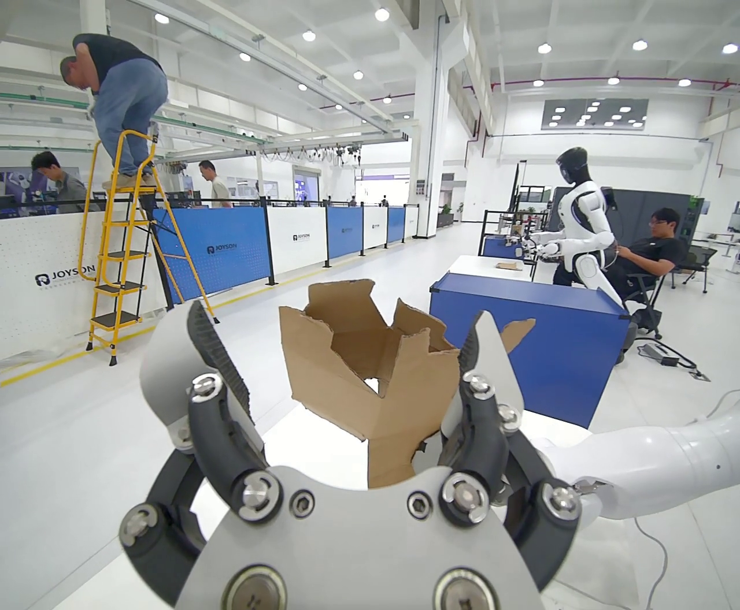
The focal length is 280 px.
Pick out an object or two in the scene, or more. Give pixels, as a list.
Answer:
- carton (364, 375)

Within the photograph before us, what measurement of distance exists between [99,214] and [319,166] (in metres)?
5.371

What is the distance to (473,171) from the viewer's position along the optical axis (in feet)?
22.922

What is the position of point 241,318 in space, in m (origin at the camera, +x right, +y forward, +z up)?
(-1.205, 2.803, -0.059)

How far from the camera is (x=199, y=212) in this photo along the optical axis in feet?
9.301

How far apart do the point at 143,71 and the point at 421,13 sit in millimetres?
6125

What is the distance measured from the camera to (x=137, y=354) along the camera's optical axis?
2090mm

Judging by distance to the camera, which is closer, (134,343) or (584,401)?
(584,401)

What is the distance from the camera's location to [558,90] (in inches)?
227.18

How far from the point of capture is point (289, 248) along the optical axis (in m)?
4.122

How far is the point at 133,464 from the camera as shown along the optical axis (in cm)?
120.1

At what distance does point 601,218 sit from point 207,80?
7.083m

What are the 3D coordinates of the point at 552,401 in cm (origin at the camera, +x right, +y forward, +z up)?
(69.6, 97.4, -31.9)

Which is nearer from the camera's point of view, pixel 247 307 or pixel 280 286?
pixel 247 307

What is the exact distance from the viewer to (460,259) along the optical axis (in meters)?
2.573

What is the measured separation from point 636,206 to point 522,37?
4.321 metres

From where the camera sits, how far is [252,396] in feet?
5.501

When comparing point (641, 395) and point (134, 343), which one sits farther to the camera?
point (134, 343)
